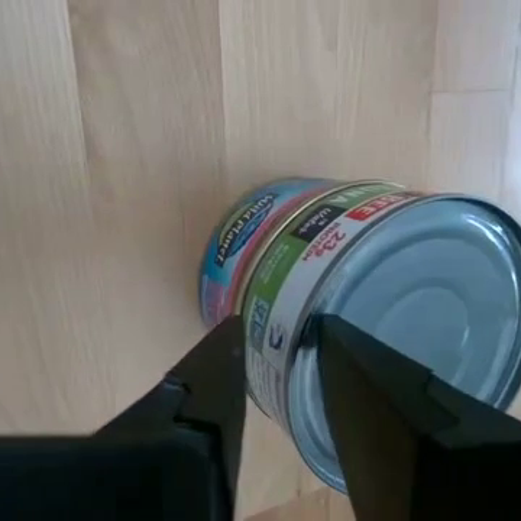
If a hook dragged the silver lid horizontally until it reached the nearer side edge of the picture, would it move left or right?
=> right
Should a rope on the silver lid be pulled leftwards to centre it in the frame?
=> yes
